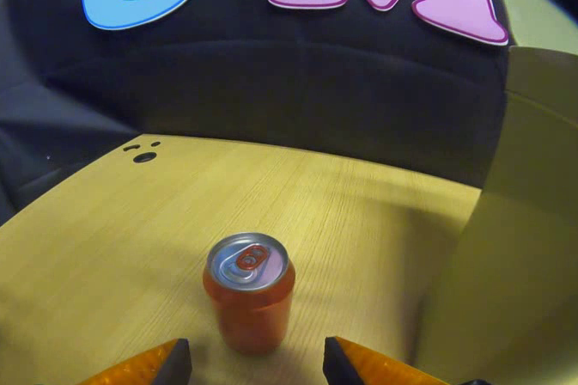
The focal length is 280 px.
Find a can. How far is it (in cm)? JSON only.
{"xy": [249, 292], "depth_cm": 16.3}
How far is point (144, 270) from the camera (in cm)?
31.1
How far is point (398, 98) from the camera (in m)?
0.35
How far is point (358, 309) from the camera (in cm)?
25.7
